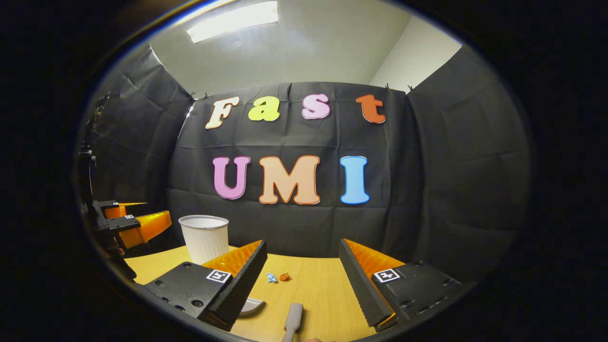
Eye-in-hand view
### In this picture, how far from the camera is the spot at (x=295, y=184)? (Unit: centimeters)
82.4 centimeters

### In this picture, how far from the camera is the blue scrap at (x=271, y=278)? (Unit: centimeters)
46.3 centimeters

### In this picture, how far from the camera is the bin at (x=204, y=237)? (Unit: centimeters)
40.4 centimeters

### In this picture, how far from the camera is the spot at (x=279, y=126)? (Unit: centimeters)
96.3 centimeters

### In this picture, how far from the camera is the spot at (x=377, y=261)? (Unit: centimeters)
9.5 centimeters

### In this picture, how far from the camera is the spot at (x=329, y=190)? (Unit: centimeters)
80.6 centimeters

